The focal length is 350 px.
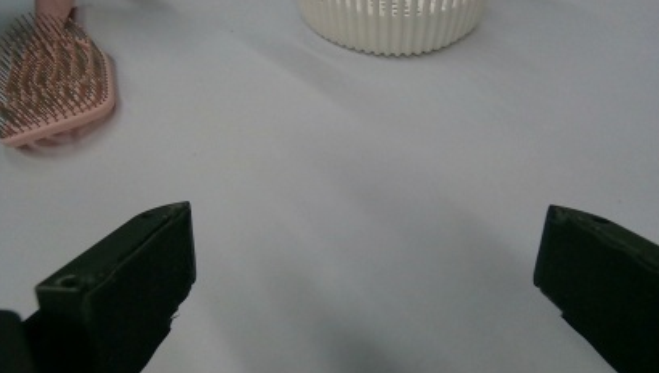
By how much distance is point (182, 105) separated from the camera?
242mm

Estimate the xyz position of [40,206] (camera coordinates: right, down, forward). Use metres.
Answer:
(-0.168, 0.012, 0.202)

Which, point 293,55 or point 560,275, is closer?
point 560,275

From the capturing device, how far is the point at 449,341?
0.450 feet

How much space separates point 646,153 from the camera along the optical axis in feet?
0.58

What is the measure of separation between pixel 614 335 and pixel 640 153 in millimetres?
159

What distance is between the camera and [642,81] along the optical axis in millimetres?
210

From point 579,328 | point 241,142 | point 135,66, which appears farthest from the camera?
point 135,66

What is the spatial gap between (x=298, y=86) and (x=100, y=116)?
13.8 cm

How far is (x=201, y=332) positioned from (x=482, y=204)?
5.61 inches

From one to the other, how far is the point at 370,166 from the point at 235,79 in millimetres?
127

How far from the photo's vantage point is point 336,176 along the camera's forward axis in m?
0.19

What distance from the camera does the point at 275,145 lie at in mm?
210

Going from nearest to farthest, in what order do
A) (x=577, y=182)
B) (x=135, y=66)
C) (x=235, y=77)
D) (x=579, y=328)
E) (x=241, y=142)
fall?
(x=579, y=328) < (x=577, y=182) < (x=241, y=142) < (x=235, y=77) < (x=135, y=66)

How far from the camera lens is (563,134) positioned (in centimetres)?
19.2

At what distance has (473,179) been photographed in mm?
181

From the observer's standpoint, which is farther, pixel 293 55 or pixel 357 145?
pixel 293 55

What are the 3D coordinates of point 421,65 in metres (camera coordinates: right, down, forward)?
(0.064, -0.083, 0.240)

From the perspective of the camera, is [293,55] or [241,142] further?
[293,55]

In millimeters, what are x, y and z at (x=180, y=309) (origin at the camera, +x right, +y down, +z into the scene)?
(-67, 55, 156)

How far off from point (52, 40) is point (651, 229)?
0.42m

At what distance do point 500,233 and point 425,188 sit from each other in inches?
1.62

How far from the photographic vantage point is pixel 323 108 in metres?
0.22
